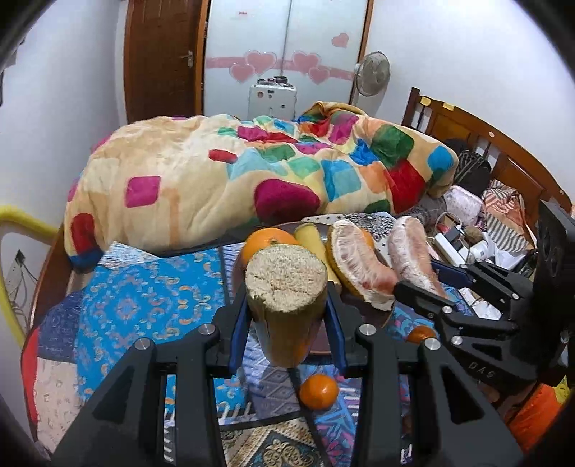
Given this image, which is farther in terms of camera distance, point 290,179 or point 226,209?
point 290,179

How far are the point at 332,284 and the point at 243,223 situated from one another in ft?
1.155

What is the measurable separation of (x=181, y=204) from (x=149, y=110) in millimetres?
2338

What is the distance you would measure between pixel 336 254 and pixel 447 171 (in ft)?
2.008

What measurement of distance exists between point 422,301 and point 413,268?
0.091 ft

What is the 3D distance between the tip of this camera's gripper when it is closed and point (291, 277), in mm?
38

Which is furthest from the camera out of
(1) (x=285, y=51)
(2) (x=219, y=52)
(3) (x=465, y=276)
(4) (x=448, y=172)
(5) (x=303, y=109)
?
(5) (x=303, y=109)

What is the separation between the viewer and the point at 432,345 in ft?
0.204

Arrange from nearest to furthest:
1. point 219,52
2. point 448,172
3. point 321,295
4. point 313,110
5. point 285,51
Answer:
point 321,295 → point 448,172 → point 313,110 → point 219,52 → point 285,51

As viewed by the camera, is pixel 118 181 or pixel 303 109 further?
pixel 303 109

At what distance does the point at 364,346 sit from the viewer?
71 millimetres

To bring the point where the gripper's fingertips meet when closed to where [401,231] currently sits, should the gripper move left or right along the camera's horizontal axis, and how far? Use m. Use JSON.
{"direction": "right", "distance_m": 0.094}

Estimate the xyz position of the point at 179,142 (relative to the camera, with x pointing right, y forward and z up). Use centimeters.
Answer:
(-35.4, 62.0, 29.3)

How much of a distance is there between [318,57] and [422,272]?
2.164 meters

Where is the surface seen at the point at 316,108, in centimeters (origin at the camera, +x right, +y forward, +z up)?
(14.7, 100.4, 63.1)

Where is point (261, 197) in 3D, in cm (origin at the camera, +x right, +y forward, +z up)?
(-5.3, 43.8, 6.9)

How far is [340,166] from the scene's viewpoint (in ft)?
1.990

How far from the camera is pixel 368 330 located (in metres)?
0.076

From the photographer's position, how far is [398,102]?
4.730ft

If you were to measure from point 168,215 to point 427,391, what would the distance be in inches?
18.75

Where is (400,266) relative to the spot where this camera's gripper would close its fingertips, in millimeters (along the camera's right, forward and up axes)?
(88, 24, 8)

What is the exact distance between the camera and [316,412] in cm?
14.7

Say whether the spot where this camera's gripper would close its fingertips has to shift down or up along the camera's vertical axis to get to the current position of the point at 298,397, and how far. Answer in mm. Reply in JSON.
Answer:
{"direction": "down", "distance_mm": 116}

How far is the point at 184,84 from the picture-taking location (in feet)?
5.900

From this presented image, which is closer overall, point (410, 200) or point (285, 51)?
point (410, 200)

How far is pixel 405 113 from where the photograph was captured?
1.377 metres

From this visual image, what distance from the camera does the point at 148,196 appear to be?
16.31 inches
